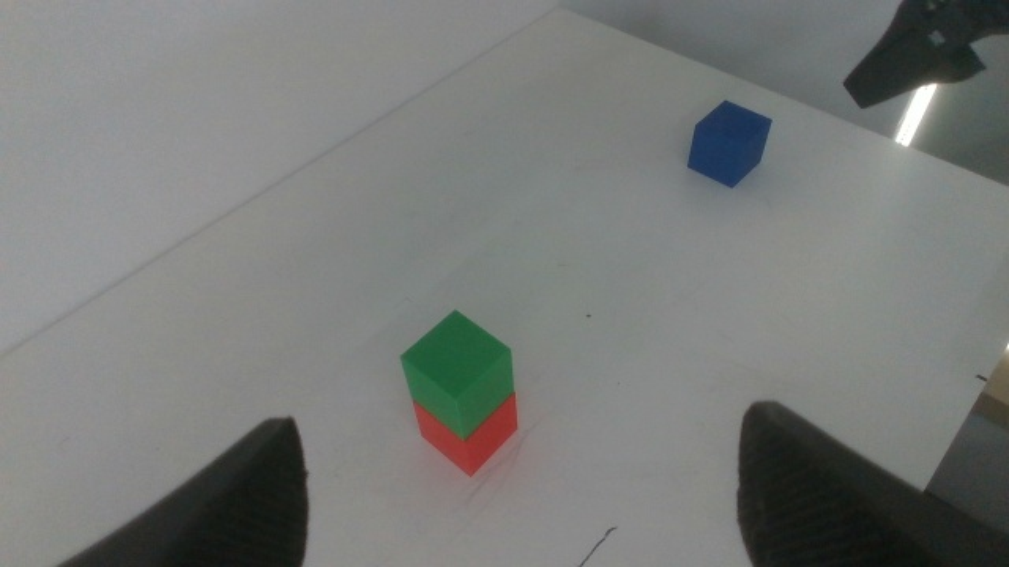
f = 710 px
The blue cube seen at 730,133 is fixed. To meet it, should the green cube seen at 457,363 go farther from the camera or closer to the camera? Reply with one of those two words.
farther
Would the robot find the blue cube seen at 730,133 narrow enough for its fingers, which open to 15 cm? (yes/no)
yes
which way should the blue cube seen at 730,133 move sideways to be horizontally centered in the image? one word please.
left
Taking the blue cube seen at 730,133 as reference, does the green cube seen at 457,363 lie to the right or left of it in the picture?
left
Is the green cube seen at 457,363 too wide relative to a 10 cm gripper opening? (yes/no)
no
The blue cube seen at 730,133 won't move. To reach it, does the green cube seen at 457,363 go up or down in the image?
up
